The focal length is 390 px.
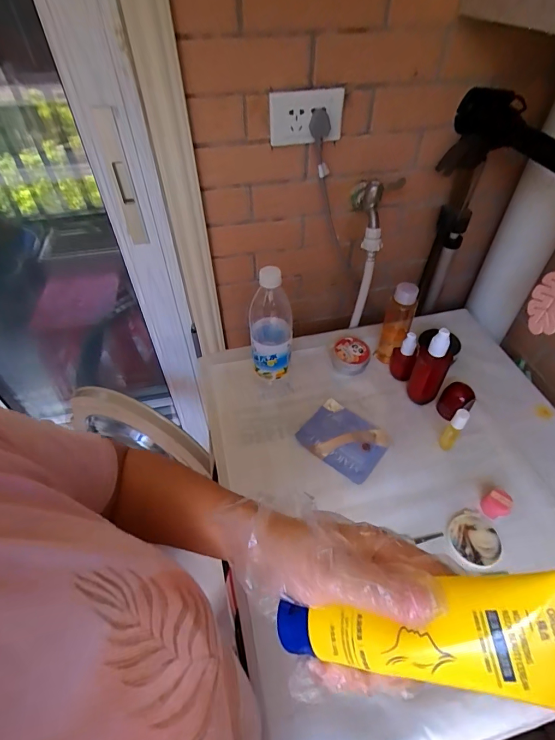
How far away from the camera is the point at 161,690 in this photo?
0.201m

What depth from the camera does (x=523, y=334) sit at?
0.944 meters

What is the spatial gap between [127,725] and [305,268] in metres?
0.788

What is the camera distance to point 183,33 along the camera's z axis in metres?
0.538

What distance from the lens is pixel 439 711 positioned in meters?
0.411

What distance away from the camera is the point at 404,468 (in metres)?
0.596

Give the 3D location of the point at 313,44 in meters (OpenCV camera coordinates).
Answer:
(0.060, -0.541, 0.633)

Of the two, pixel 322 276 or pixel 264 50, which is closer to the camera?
pixel 264 50

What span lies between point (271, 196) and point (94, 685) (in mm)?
724

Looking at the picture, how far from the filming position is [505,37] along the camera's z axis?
0.581 m

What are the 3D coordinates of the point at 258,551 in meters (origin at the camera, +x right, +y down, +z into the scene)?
(-0.011, 0.109, 0.236)

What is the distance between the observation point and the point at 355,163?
71.4cm

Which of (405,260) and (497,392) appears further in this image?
(405,260)

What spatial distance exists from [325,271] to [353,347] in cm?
23.2

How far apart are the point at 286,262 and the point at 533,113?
1.715ft

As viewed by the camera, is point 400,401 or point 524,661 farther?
point 400,401

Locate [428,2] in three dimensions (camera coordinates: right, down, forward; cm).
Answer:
(24.0, -58.4, 60.3)

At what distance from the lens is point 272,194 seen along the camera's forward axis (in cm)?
72.3

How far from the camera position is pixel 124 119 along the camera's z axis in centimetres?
58.6

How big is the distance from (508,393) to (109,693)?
710 millimetres

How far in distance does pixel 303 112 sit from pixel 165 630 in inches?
28.67

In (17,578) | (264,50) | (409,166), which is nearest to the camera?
(17,578)

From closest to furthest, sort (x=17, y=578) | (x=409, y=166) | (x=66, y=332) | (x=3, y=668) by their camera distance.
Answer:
(x=3, y=668) < (x=17, y=578) < (x=409, y=166) < (x=66, y=332)
